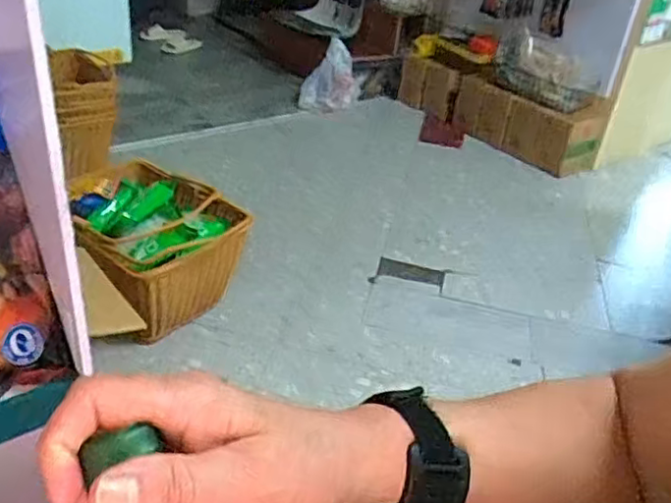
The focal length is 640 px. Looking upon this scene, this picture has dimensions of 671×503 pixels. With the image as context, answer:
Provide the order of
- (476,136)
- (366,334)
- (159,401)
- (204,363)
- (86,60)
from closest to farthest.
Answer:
(159,401) → (204,363) → (366,334) → (86,60) → (476,136)

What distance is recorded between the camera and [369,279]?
70.95 inches

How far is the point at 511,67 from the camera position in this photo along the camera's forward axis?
7.731 feet

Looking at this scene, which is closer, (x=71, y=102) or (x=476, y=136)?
(x=71, y=102)

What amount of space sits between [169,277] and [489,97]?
61.29 inches

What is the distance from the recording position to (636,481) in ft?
1.130

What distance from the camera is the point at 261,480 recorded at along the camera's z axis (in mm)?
226

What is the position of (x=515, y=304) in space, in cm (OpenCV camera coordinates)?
(47.0, 13.7, 173.2)

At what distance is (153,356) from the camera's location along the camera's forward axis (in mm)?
1460

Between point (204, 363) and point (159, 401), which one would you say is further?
point (204, 363)

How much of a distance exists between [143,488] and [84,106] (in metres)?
1.912

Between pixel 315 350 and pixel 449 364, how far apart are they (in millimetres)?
313

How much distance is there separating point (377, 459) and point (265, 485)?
0.213 feet

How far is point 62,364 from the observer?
1.850 feet

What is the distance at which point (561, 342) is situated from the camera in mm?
1624

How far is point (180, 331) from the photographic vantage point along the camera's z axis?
1.508 m

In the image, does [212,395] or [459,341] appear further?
[459,341]

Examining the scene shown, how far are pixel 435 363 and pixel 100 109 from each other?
1.261 meters

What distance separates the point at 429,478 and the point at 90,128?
6.187 feet

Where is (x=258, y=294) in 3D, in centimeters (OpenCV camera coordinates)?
(-20.2, 11.2, 167.6)

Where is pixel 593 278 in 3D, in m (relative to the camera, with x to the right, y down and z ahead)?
(0.720, 0.074, 1.854)

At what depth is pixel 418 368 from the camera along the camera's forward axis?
4.976 feet

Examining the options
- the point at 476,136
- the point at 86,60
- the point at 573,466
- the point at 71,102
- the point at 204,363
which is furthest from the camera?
the point at 476,136
